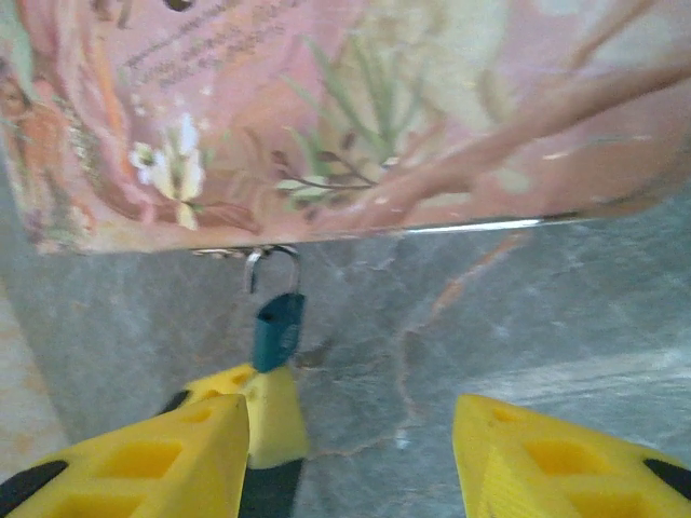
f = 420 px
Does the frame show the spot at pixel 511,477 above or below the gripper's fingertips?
below
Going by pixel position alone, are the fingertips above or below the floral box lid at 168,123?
below
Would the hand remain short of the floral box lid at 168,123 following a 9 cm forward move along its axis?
no
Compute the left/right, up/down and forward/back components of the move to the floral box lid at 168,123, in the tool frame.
left by 5.2 cm, up by 5.4 cm and forward by 5.6 cm
